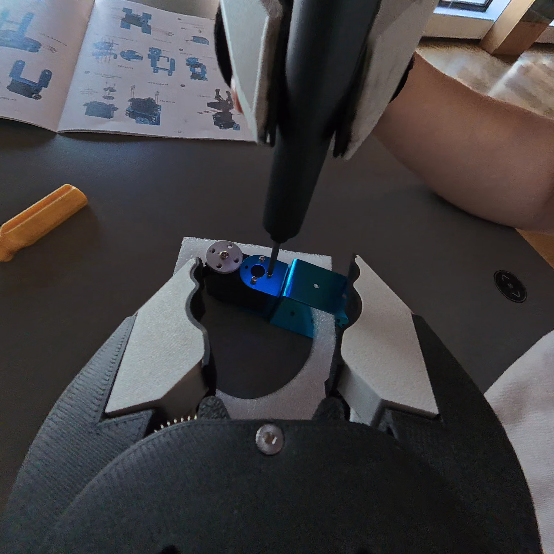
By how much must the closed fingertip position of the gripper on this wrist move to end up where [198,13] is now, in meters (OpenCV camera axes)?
(-0.123, -0.402, 0.214)

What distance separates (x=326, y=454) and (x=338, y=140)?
73 mm

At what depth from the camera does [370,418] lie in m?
0.065

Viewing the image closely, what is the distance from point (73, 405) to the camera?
0.198 ft

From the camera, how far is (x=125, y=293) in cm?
16.2

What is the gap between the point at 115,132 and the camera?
0.733 feet

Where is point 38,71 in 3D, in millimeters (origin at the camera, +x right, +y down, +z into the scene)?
(-234, -201, 228)

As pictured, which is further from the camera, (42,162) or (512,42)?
(512,42)

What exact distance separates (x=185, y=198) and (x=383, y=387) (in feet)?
0.678

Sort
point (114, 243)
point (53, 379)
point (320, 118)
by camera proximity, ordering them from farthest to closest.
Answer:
point (114, 243)
point (53, 379)
point (320, 118)

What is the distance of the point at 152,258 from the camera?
0.176 metres

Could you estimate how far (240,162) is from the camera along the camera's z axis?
0.240 metres

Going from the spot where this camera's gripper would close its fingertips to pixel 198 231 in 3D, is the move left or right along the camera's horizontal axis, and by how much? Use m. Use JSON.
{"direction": "left", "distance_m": 0.065}

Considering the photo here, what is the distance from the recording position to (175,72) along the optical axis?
0.939ft

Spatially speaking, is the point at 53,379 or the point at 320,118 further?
the point at 53,379

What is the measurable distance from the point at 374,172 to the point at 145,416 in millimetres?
306

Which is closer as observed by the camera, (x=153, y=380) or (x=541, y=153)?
(x=153, y=380)

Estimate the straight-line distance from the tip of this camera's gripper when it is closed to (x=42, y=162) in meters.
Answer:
0.217

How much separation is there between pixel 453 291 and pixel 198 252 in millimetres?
231

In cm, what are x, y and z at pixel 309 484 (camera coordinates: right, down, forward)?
(0.6, 3.9, 4.4)

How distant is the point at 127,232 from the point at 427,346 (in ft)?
0.674

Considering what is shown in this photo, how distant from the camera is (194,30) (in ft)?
1.112

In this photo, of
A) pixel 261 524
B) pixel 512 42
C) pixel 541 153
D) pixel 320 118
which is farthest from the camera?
pixel 512 42

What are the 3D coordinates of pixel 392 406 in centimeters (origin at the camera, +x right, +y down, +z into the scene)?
(3.0, 3.3, 6.0)

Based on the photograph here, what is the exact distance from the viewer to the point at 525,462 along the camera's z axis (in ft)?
0.432

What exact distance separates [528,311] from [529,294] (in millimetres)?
22

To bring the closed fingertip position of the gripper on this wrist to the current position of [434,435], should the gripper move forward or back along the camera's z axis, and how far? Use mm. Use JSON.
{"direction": "back", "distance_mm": 99}
